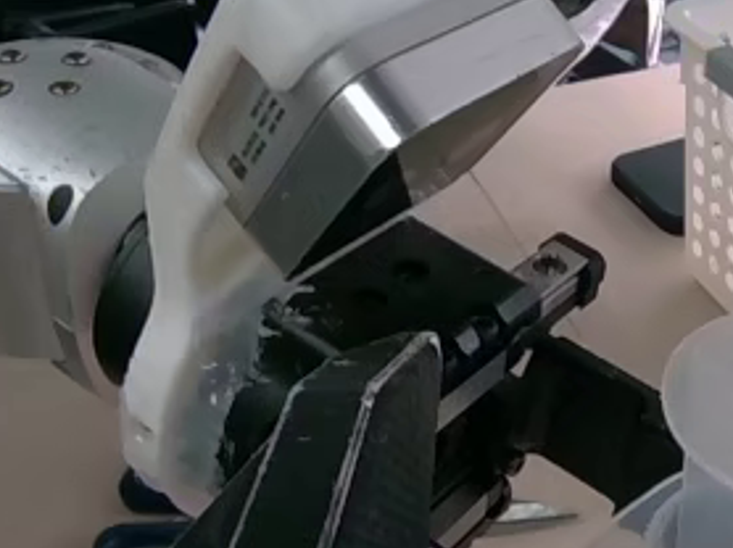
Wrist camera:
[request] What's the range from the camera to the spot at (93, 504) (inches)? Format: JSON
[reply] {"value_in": 16.1}
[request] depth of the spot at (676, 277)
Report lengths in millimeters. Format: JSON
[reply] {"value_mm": 466}
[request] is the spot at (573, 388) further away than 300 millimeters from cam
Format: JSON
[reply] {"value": false}
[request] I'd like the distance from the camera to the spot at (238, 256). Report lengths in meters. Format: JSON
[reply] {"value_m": 0.164}
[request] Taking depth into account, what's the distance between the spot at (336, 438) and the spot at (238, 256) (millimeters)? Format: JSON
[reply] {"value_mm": 90}
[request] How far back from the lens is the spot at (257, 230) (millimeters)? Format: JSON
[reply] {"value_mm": 151}
